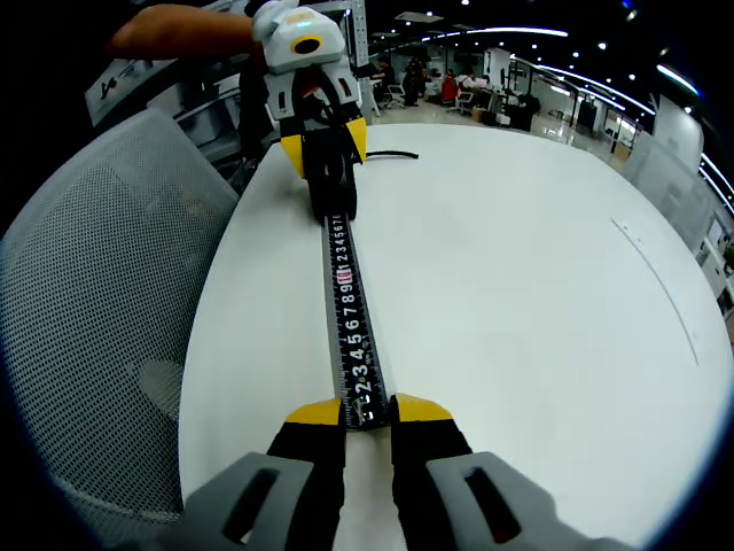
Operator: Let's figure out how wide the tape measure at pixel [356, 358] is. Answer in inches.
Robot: 0.9 in
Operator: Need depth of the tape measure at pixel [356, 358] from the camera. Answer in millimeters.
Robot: 131 mm
